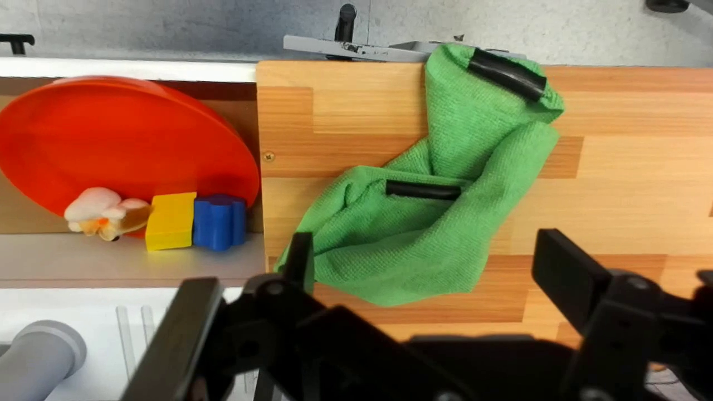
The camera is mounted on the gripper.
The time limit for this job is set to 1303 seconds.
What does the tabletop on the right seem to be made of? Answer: It seems to be made of wood, or something with a wood-look finish.
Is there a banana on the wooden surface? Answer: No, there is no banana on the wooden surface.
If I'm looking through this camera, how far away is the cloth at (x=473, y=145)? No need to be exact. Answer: Estimated at 271 millimetres.
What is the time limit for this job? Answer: The time limit is 1303 seconds.
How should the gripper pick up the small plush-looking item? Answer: Close the fingers on it gently so it isn't squashed.
